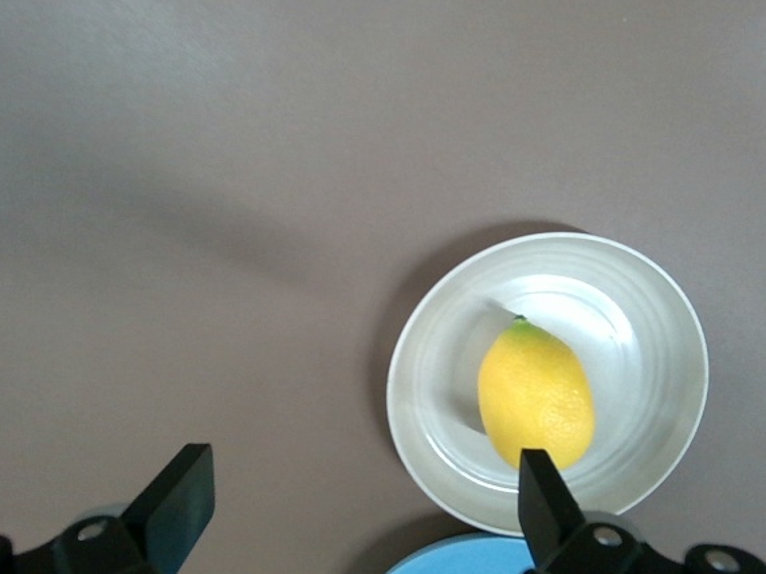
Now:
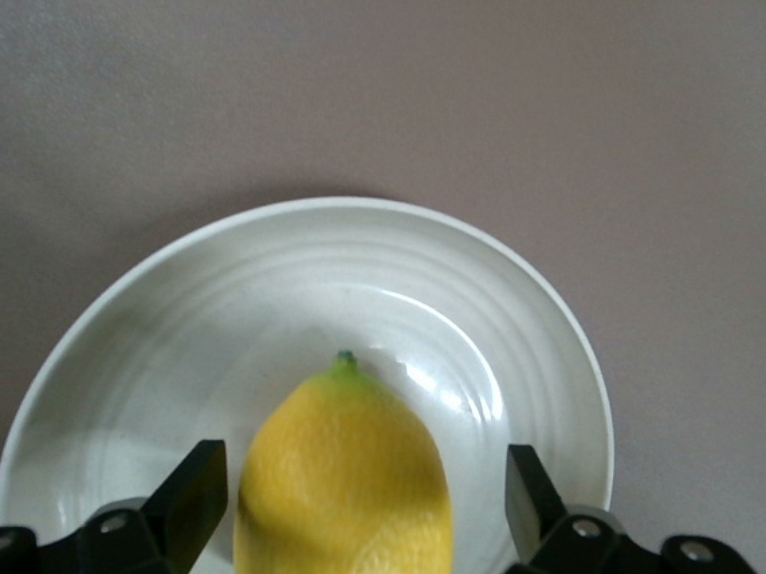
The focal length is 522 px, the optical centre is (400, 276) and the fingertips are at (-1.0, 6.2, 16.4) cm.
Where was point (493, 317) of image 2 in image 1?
[620, 281]
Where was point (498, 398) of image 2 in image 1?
[629, 329]
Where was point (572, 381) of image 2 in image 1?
[676, 315]
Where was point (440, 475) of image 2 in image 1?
[580, 372]
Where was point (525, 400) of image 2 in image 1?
[647, 328]
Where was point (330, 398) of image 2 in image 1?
[515, 341]
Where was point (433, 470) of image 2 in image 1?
[575, 370]
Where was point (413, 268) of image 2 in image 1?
[568, 261]
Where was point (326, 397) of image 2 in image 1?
[513, 341]
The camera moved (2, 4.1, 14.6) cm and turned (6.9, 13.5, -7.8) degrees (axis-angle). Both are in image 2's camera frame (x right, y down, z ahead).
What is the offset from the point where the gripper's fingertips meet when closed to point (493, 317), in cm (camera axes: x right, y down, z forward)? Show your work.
Match in image 1: (620, 281)
Lens distortion: small
With the camera's turn undone = (620, 281) rotated by (-6.9, -13.5, 7.8) degrees = (481, 362)
Shift in y = 362 − 317 = 45 px
Pixels from centre = 362 − 276 = 86 px
Depth = (focal length × move down − pixels from centre × move ahead) ÷ shift = (522 × 4.1 − 86 × 14.6) ÷ 45 = (2140.2 − 1255.6) ÷ 45 = 884.6 ÷ 45 = 19.7 cm
Right of the camera = (x − centre x) × depth ÷ focal length = (493 − 400) × 19.7 ÷ 522 = 3.5 cm
Down from the camera = (y − centre y) × depth ÷ focal length = (317 − 276) × 19.7 ÷ 522 = 1.5 cm
Offset = (right, down, depth) − fingertips = (3.5, 1.5, 19.7) − (-1.0, 6.2, 16.4) = (4.5, -4.7, 3.3) cm
Between the fingers? no
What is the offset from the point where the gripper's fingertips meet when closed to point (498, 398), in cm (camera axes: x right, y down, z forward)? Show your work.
Match in image 1: (629, 329)
Lens distortion: small, but the shift is too small to rely on once the turn is undone
Estimated depth ≈ 19.8 cm
Right of the camera = (x − centre x) × depth ÷ focal length = (498 − 400) × 19.8 ÷ 522 = 3.7 cm
Down from the camera = (y − centre y) × depth ÷ focal length = (398 − 276) × 19.8 ÷ 522 = 4.6 cm
Offset = (right, down, depth) − fingertips = (3.7, 4.6, 19.8) − (-1.0, 6.2, 16.4) = (4.7, -1.6, 3.4) cm
Between the fingers? no
